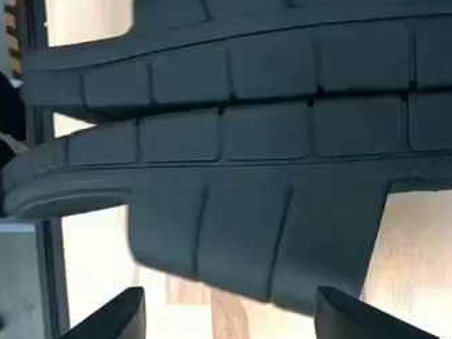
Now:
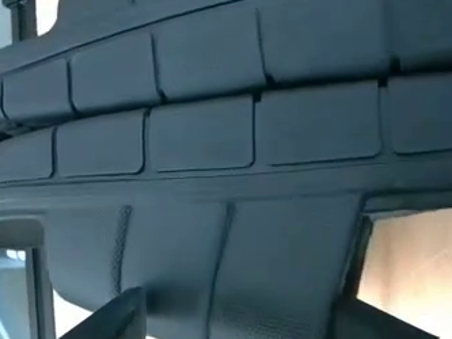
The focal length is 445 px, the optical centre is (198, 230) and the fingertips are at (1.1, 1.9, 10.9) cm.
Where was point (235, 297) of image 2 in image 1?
[294, 259]
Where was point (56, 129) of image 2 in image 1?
[138, 121]
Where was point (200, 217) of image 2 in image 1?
[266, 198]
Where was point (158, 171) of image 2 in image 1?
[231, 159]
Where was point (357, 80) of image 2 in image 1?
[384, 94]
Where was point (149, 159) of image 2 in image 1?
[224, 149]
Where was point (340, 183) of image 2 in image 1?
[372, 172]
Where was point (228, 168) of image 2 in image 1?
[288, 158]
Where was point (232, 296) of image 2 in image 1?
[291, 259]
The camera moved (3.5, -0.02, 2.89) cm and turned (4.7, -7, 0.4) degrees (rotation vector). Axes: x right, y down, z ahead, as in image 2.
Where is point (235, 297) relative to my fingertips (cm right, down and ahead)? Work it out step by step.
Match in image 1: (294, 259)
Lens distortion: small
Corrected for the turn = (294, 259) rotated by (-4.7, 7, -0.4) degrees = (354, 297)
Disparity in x = 354 - 235 = 119 px
Pixels from centre = 354 - 198 = 156 px
Depth = (focal length * move right - pixels from centre * move ahead) / disparity = (445 * 3.5 - 156 * 2.89) / 119 = (1557.5 - 450.84) / 119 = 1106.66 / 119 = 9.3 cm
Right of the camera = (x - centre x) * depth / focal length = (235 - 198) * 9.3 / 445 = 0.8 cm
Down from the camera = (y - centre y) * depth / focal length = (297 - 230) * 9.3 / 445 = 1.4 cm
From the fingertips = (right, down, depth) - fingertips = (0.8, 1.4, 9.3) - (1.1, 1.9, 10.9) = (-0.3, -0.5, -1.6) cm
Is that point where the fingertips would close? yes
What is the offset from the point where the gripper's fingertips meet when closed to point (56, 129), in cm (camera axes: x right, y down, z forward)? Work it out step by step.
Match in image 1: (138, 121)
Lens distortion: small
Corrected for the turn = (138, 121) rotated by (-4.7, 7, -0.4) degrees = (193, 160)
Disparity in x = 193 - 56 = 137 px
Pixels from centre = 193 - 198 = -5 px
Depth = (focal length * move right - pixels from centre * move ahead) / disparity = (445 * 3.5 - (-5) * 2.89) / 137 = (1557.5 - (-14.45)) / 137 = 1571.95 / 137 = 11.5 cm
Right of the camera = (x - centre x) * depth / focal length = (56 - 198) * 11.5 / 445 = -3.7 cm
Down from the camera = (y - centre y) * depth / focal length = (129 - 230) * 11.5 / 445 = -2.6 cm
From the fingertips = (right, down, depth) - fingertips = (-3.7, -2.6, 11.5) - (1.1, 1.9, 10.9) = (-4.8, -4.5, 0.6) cm
Is that point where the fingertips would close? no
